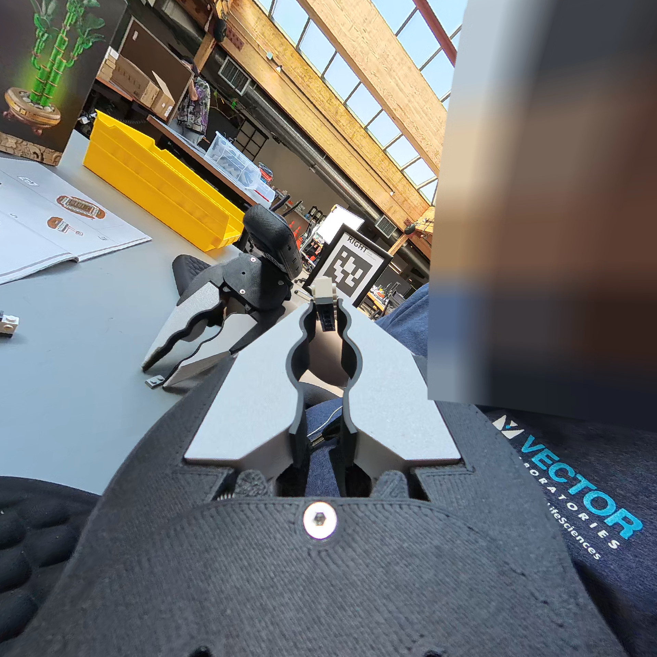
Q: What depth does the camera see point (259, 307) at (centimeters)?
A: 28.7 centimeters
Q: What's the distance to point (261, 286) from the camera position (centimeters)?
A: 29.7 centimeters
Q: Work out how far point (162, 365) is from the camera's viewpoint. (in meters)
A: 0.276 meters
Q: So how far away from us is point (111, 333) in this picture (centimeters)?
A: 26.2 centimeters
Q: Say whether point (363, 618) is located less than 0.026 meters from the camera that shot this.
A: no
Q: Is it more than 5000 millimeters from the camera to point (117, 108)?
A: no
